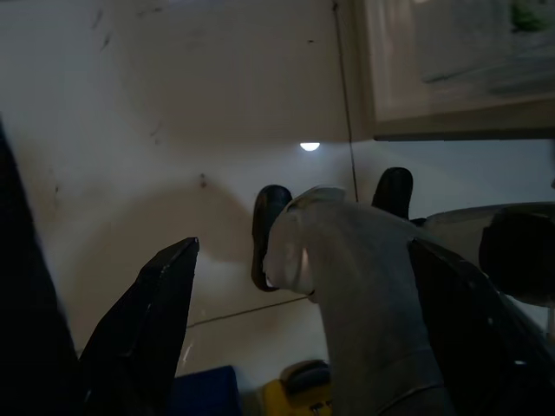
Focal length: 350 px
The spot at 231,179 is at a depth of 592 mm.
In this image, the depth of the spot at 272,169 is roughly 599 mm.
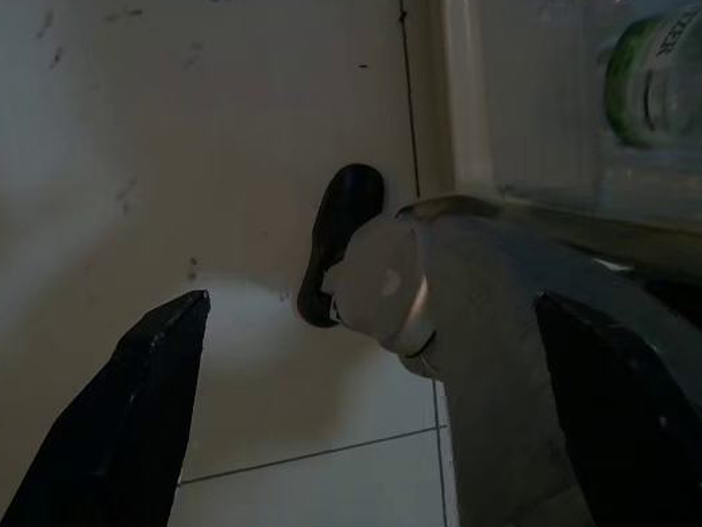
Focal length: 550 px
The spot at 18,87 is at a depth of 522 mm.
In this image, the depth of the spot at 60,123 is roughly 536 mm.
